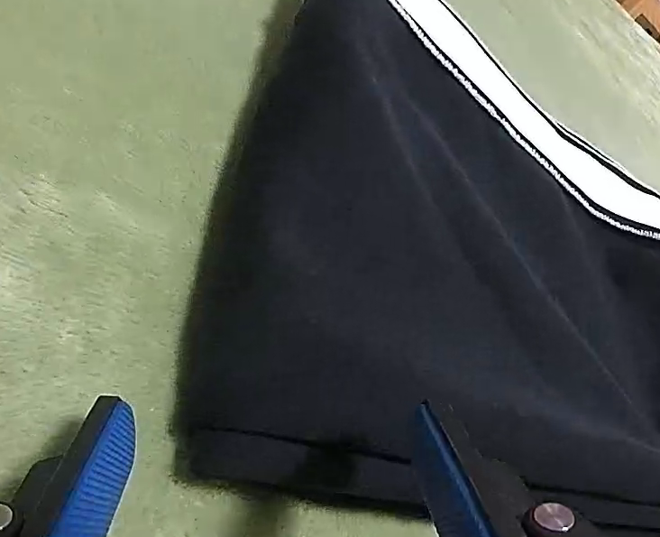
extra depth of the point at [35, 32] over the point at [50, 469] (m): 0.08
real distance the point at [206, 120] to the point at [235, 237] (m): 0.06
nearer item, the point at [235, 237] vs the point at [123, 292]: point at [123, 292]
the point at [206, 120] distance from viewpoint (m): 0.20
